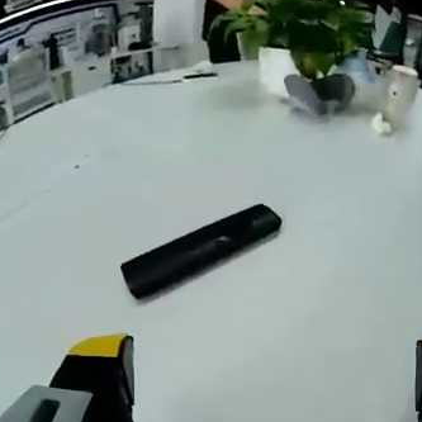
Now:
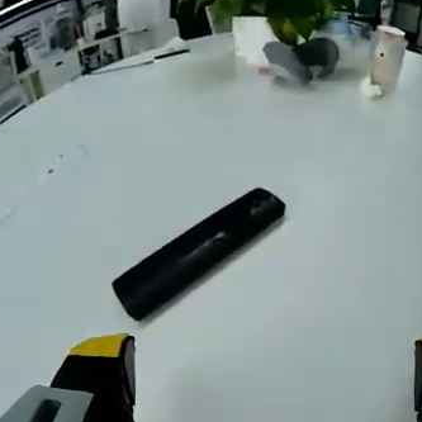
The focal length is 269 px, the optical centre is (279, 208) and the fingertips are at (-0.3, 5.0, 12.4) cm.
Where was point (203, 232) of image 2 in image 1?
[207, 234]
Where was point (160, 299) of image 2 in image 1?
[162, 284]
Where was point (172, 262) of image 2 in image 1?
[177, 255]
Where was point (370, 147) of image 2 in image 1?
[372, 177]
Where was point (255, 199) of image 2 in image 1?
[257, 212]
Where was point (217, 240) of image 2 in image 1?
[219, 241]
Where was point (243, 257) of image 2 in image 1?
[240, 260]
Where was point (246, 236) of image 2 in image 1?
[245, 241]
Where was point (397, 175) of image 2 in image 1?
[393, 204]
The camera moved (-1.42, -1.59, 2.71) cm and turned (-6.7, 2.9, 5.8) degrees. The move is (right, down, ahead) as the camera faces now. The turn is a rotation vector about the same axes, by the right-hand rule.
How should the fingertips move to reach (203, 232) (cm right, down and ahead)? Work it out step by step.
Match in image 1: (207, 234)
Lens distortion: small
Corrected for the turn = (207, 234) rotated by (6.7, -2.9, -5.8) degrees = (194, 211)
Shift in y = 211 - 232 = -21 px
Pixels from centre = 211 - 208 = 3 px
Depth = (focal length × move down - pixels from centre × move ahead) / shift = (269 × (-1.59) - 3 × 2.71) / (-21) = (-427.71 - 8.13) / (-21) = -435.84 / (-21) = 20.8 cm
Right of the camera ≈ -6.1 cm
Down from the camera ≈ 1.9 cm
Offset = (right, down, depth) - fingertips = (-6.1, 1.9, 20.8) - (-0.3, 5.0, 12.4) = (-5.8, -3.1, 8.4) cm
Is that point where the fingertips would close? no
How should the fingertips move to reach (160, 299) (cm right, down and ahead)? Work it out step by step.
Match in image 1: (162, 284)
Lens distortion: large, but it mostly cancels out here
Corrected for the turn = (162, 284) rotated by (6.7, -2.9, -5.8) degrees = (156, 264)
Shift in y = 264 - 299 = -35 px
Pixels from centre = 264 - 208 = 56 px
Depth = (focal length × move down - pixels from centre × move ahead) / shift = (269 × (-1.59) - 56 × 2.71) / (-35) = (-427.71 - 151.76) / (-35) = -579.47 / (-35) = 16.6 cm
Right of the camera ≈ -8.3 cm
Down from the camera ≈ 6.4 cm
Offset = (right, down, depth) - fingertips = (-8.3, 6.4, 16.6) - (-0.3, 5.0, 12.4) = (-8.0, 1.4, 4.2) cm
Is that point where the fingertips would close? no
